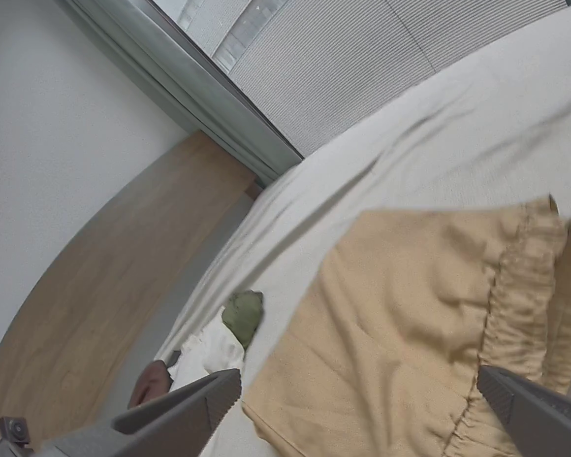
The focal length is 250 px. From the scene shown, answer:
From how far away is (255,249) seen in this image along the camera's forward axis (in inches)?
26.59

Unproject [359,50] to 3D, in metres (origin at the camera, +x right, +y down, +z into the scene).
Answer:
(0.242, -0.686, 0.845)

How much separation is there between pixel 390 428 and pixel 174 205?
1143 millimetres

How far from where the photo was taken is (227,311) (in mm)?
413

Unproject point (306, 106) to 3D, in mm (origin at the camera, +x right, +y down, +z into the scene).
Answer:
(73, -545, 1096)

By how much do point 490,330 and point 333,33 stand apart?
1113 mm

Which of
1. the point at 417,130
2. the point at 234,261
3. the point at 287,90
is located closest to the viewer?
the point at 417,130

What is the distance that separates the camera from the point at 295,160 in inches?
48.11

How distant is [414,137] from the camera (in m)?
0.40

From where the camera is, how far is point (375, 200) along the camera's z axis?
0.35 m

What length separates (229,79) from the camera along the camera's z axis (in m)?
1.19

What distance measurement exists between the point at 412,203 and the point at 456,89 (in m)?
0.38

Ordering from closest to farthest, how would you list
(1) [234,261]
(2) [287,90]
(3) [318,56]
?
(1) [234,261]
(3) [318,56]
(2) [287,90]

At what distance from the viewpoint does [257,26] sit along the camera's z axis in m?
0.97

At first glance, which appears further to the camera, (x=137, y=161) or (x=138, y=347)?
(x=137, y=161)

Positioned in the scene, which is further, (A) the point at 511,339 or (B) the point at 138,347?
(B) the point at 138,347

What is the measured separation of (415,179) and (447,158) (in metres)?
0.05

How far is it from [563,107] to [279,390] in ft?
1.30

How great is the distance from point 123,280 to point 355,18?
125.0 centimetres

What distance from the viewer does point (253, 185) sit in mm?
1392

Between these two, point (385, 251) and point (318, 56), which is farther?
point (318, 56)

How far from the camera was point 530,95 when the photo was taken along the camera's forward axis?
216 mm

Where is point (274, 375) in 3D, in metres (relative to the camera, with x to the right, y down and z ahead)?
(-0.013, 0.115, 0.189)
